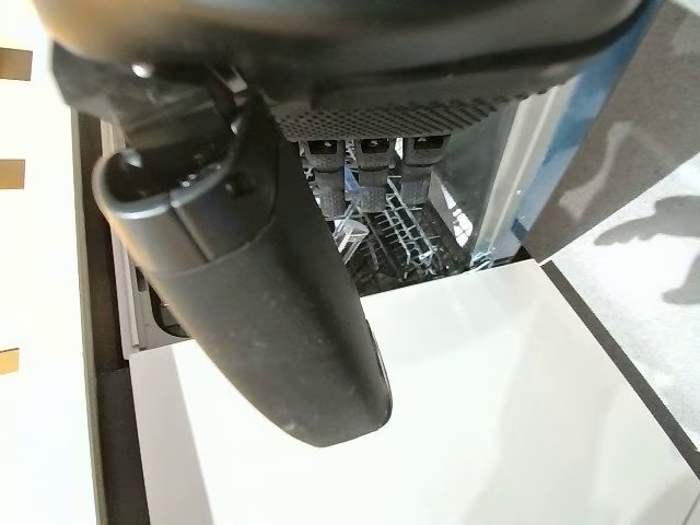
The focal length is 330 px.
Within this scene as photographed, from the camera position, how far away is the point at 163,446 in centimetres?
28.1

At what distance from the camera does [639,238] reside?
65.1 cm

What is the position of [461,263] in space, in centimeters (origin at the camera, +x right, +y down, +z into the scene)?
(21.3, -1.9, 62.7)

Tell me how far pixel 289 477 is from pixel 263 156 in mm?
332

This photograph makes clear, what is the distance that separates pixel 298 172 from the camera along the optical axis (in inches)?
2.44

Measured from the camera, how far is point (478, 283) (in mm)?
651

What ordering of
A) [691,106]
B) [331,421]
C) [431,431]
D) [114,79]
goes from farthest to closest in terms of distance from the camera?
[691,106] → [431,431] → [331,421] → [114,79]

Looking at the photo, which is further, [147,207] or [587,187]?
[587,187]

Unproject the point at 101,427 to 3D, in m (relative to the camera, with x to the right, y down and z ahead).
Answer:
(-0.202, 0.126, 0.271)

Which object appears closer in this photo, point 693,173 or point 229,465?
point 229,465

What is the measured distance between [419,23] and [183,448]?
34.1cm

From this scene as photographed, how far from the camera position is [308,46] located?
48 millimetres

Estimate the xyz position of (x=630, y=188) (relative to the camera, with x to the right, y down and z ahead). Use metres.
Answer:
(0.550, -0.164, 0.645)

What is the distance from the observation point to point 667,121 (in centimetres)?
58.7

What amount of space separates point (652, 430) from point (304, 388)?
78.2cm

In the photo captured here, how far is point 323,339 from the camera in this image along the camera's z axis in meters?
0.071

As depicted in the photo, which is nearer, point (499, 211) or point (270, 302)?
point (270, 302)

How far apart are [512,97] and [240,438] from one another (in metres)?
0.339

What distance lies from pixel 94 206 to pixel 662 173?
35.70 inches

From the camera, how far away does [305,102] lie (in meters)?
0.061

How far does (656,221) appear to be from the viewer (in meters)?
0.627

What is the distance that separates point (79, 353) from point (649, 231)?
0.898 m

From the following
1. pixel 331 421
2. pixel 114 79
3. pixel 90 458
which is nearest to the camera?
pixel 114 79
